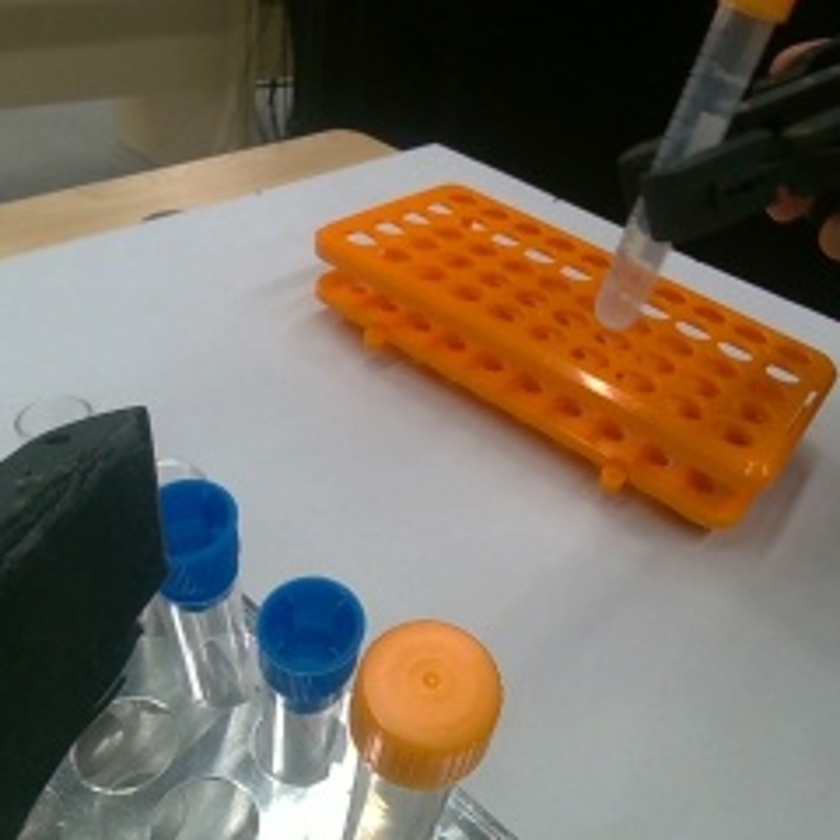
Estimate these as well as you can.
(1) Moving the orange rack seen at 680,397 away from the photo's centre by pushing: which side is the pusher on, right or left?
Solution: Left.
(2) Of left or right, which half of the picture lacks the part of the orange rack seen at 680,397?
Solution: Left.
